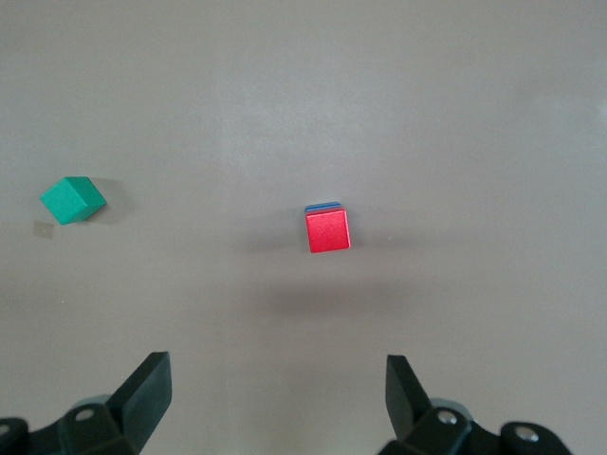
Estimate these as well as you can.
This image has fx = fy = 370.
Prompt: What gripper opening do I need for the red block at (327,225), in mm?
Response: Just about 50 millimetres.

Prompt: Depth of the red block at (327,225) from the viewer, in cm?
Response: 46.0 centimetres from the camera.

